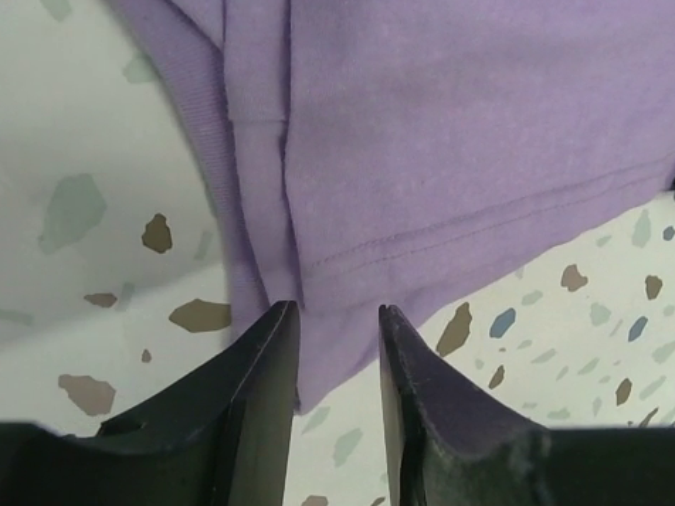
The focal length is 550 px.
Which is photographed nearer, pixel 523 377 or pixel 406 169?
pixel 406 169

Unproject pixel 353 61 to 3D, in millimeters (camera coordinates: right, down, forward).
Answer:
(4, -50, 143)

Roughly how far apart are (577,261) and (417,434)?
206 mm

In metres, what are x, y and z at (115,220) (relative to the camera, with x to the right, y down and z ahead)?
(-0.063, -0.009, 0.159)

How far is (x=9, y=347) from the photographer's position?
0.164m

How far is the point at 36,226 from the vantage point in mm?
152

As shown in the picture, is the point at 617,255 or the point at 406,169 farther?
the point at 617,255

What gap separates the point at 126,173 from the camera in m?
0.155

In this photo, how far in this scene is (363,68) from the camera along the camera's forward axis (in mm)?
145

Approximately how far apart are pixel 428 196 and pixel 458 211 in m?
0.014

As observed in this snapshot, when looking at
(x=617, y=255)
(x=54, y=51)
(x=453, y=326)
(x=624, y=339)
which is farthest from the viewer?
(x=624, y=339)

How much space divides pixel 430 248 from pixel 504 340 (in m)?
0.088

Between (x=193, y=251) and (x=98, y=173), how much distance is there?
0.119ft

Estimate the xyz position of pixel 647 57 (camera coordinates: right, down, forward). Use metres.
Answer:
(0.115, -0.073, 0.194)

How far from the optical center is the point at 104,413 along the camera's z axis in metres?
0.186

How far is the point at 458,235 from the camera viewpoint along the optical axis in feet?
0.625

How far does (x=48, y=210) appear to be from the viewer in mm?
151

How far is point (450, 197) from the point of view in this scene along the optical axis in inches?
7.27

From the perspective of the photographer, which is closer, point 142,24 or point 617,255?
point 142,24

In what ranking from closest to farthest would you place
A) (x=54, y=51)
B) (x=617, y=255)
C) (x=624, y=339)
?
1. (x=54, y=51)
2. (x=617, y=255)
3. (x=624, y=339)

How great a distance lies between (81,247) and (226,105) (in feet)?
0.188

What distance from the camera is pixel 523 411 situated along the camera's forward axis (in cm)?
28.2

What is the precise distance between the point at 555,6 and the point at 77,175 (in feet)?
0.486
